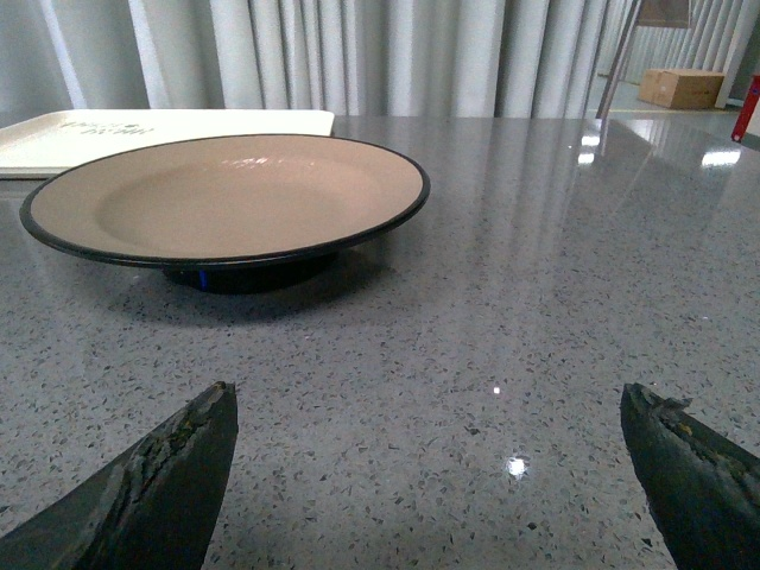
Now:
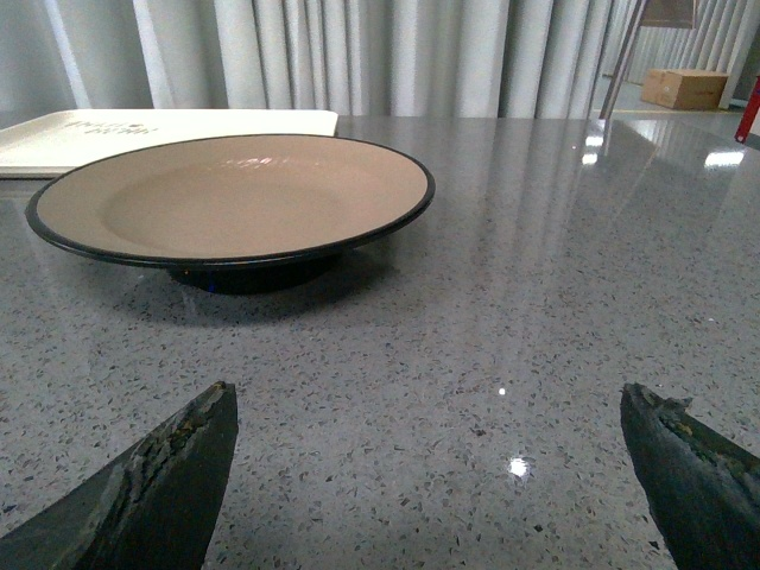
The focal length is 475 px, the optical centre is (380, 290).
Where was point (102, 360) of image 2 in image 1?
[97, 360]
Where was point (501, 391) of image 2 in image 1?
[496, 389]
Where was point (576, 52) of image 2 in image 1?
[572, 52]
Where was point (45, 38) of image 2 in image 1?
[41, 39]
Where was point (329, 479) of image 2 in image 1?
[323, 478]
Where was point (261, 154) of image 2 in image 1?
[257, 154]
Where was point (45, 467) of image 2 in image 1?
[39, 467]
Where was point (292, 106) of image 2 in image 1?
[289, 106]
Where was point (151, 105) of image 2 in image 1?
[147, 105]
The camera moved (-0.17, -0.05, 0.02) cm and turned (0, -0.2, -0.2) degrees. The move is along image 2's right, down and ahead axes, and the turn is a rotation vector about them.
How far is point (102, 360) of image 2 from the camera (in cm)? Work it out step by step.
In image 1: (97, 360)
Lens distortion: small
Corrected for the turn = (97, 360) rotated by (0, 0.2, 0.2) degrees = (99, 359)
Parallax in x = 99 − 102 = -3 px, too small to triangulate
Estimated depth ≈ 21.6 cm
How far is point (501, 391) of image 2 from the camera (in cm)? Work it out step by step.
In image 1: (496, 389)
Lens distortion: small
Corrected for the turn = (496, 389) rotated by (0, 0.2, 0.2) degrees = (497, 389)
Parallax in x = 497 − 501 = -4 px, too small to triangulate
Estimated depth ≈ 20.1 cm
